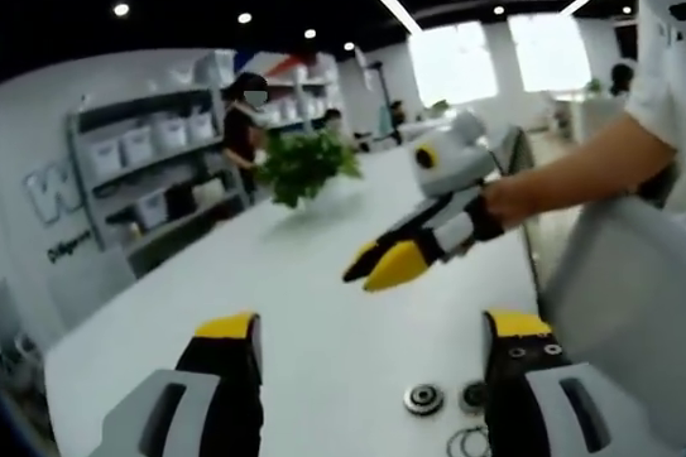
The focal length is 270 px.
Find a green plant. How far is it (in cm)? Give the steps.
Pixel: (301, 160)
Edges: (262, 182), (343, 145)
Size in pixels = √((343 - 262)² + (182 - 145)²) = 89 px
Real size ≈ 29.5 cm
Depth = focal length · real size / size in pixels = 270 · 29.5 / 89 = 89.5 cm
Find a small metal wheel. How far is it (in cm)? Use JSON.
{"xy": [422, 398], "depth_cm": 22.3}
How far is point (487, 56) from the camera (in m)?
4.184
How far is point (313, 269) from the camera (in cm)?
59.8
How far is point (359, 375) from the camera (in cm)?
29.3
